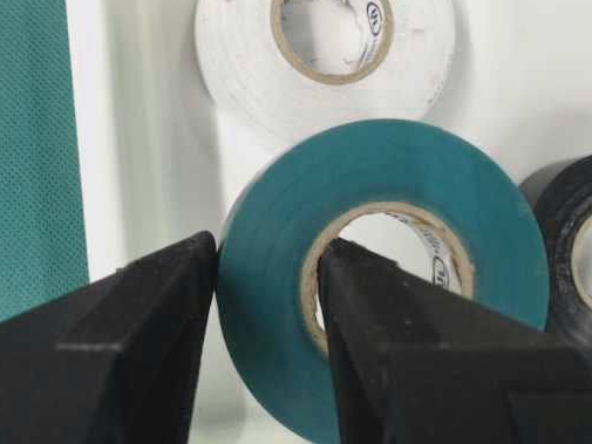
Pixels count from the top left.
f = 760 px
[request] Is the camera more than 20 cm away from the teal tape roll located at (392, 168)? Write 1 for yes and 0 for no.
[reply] 0
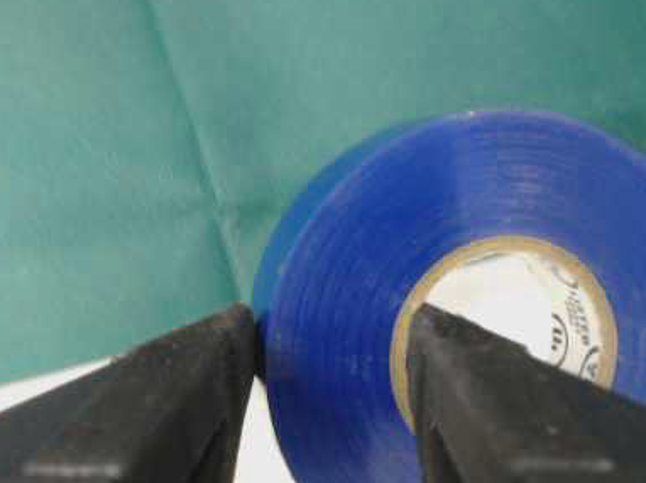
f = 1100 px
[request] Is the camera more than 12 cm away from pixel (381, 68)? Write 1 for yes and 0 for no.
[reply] 1
